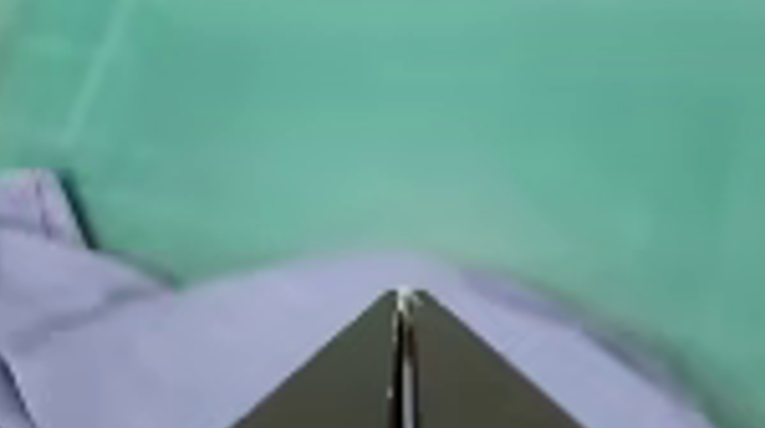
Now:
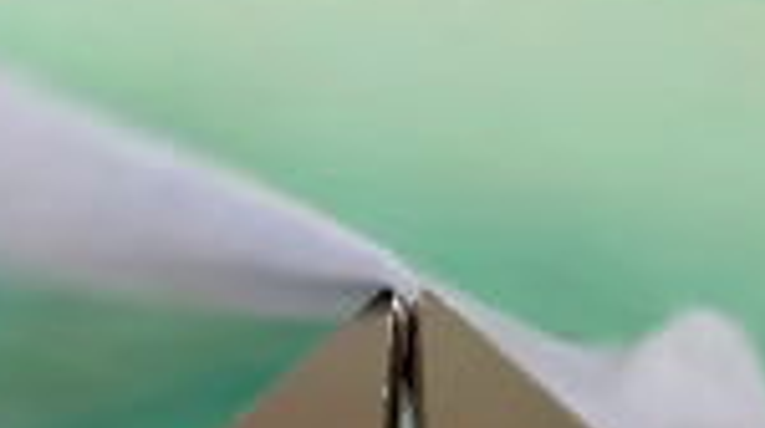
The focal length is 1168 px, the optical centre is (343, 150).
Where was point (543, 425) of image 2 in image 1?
on the gripper
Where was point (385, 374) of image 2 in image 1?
on the gripper
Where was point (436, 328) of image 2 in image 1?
on the gripper
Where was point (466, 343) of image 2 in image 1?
on the gripper
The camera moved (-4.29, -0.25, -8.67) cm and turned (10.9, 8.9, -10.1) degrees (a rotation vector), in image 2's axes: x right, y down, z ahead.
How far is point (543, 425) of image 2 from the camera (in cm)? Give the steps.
Same point in image 1: it moves with the camera, so can't triangulate
Depth ≈ 12.0 cm
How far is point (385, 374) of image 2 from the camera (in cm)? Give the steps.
Same point in image 1: it moves with the camera, so can't triangulate
Depth ≈ 13.8 cm
